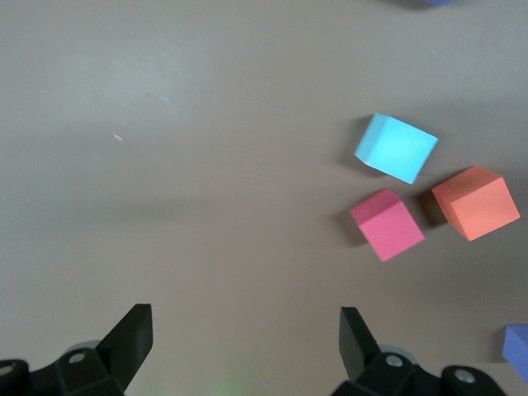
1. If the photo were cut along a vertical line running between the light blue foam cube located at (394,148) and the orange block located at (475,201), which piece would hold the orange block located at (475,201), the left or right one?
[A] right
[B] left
A
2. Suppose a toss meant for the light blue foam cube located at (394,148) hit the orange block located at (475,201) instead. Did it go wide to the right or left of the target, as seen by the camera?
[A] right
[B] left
A
